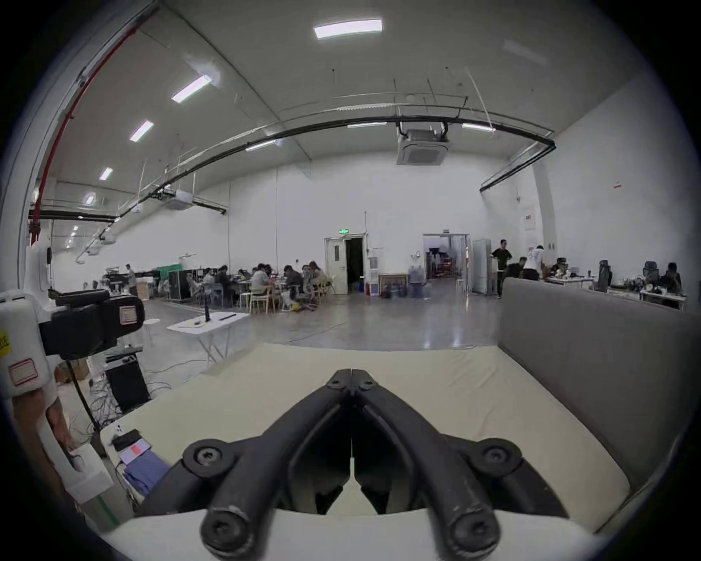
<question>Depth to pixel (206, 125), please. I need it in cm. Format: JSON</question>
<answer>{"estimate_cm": 371.1}</answer>
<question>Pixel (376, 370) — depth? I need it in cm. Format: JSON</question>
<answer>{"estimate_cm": 118.7}</answer>
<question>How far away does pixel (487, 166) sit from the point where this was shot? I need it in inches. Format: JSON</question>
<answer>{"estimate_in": 243.4}</answer>
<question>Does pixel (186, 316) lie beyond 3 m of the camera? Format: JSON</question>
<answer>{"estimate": true}</answer>
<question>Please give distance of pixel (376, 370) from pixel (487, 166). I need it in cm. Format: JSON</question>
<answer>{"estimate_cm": 881.5}</answer>
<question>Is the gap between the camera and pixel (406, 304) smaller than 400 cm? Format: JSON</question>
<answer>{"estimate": false}</answer>
